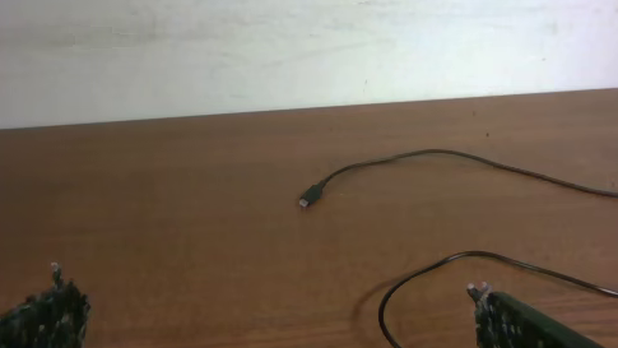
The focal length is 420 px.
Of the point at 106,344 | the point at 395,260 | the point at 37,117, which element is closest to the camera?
the point at 106,344

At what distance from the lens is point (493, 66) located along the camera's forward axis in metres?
0.62

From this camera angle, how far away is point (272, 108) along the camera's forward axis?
0.63 meters

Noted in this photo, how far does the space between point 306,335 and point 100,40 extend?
19.40 inches

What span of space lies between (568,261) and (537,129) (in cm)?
25.0

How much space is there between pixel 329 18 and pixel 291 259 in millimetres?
359

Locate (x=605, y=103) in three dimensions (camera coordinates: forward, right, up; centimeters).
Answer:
(60.1, 42.2, 10.0)

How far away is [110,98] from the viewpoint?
1.966ft

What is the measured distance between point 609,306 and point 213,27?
52.1cm

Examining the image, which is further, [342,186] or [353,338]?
[342,186]

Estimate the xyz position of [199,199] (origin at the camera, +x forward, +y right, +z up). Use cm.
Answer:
(43.2, -11.6, -2.7)

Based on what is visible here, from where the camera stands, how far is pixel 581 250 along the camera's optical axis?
1.149ft

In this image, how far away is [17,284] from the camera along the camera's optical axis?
333 mm

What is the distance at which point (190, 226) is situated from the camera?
15.44 inches

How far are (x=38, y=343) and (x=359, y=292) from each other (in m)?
0.27

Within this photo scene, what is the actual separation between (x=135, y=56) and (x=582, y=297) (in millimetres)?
576

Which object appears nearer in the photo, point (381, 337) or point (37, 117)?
point (381, 337)

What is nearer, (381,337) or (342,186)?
(381,337)

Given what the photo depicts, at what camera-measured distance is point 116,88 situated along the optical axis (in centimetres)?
59.2

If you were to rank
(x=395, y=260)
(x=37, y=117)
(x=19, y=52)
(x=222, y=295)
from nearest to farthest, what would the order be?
(x=222, y=295) < (x=395, y=260) < (x=19, y=52) < (x=37, y=117)

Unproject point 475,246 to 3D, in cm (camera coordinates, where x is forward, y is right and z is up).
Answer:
(35.8, 14.1, -6.1)

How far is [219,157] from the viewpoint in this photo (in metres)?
0.51

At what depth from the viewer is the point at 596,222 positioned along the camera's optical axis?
38.1 cm
